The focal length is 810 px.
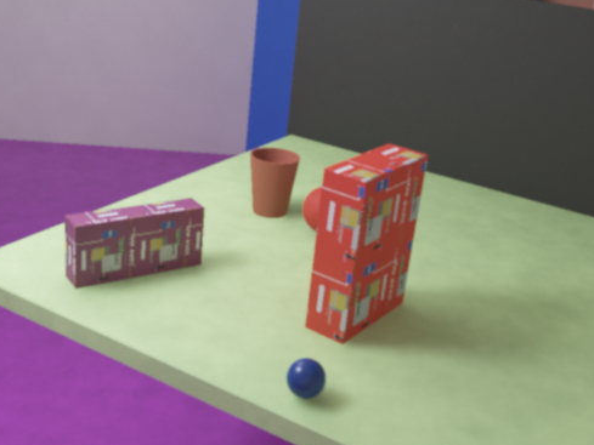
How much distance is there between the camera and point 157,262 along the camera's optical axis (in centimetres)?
108.4

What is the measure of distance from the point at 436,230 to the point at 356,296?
408mm

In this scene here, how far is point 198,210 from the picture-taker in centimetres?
109.0

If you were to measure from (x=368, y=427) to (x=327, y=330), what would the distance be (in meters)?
0.17

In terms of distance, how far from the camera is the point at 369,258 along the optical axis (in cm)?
95.9

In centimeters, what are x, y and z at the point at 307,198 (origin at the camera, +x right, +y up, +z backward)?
(1.7, 3.8, -125.1)

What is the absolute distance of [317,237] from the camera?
0.95 m

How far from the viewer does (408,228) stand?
102.4 centimetres

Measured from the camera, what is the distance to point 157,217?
105.7 cm

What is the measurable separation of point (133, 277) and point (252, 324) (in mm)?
187

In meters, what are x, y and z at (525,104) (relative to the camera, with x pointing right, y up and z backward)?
(0.414, 0.214, -1.466)

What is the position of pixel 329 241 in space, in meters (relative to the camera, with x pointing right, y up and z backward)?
(0.038, -0.022, -0.941)

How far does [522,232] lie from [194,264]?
22.66 inches

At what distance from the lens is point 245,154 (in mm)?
1590

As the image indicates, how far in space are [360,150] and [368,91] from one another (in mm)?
126

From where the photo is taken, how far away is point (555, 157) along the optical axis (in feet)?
4.81

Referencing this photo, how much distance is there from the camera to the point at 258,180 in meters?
1.28
